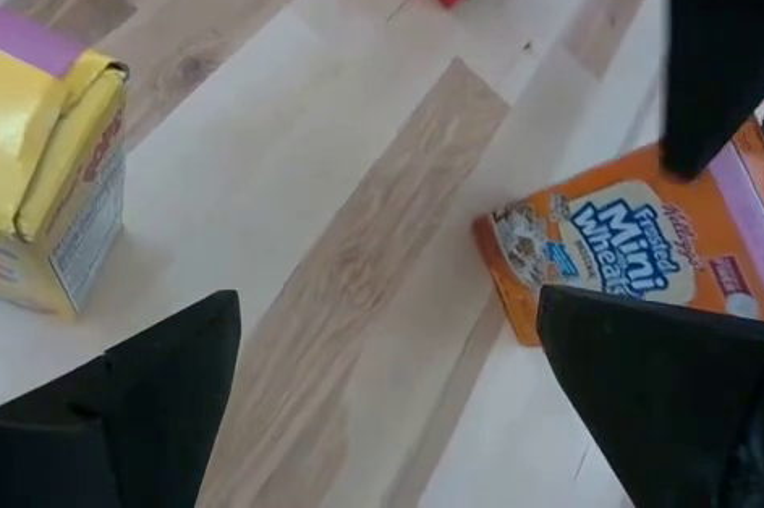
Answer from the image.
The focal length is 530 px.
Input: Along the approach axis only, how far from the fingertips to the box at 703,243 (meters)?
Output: The box at 703,243 is 0.072 meters ahead.
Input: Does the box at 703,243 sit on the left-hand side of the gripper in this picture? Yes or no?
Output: No.
